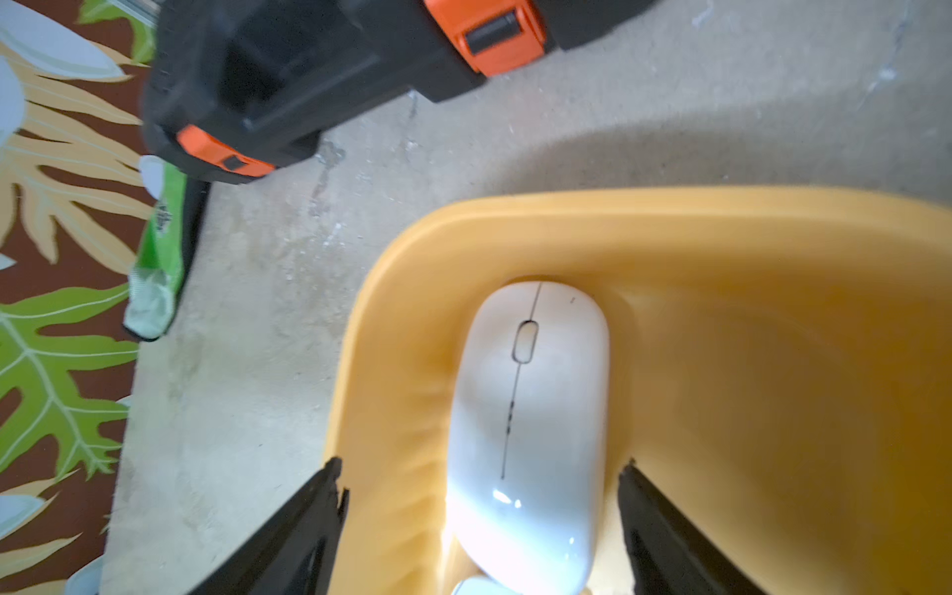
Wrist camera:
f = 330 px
the white mice near (530, 399) distance along gripper axis ... 2.8 cm
the white mice near (530, 399) lateral displacement relative to the gripper ... Right: 1.9 cm
the rounded yellow plastic tub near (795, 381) left-right offset relative to the gripper ... Right: 10.0 cm
the rounded yellow plastic tub along-axis offset from the fingertips ... 2.1 cm
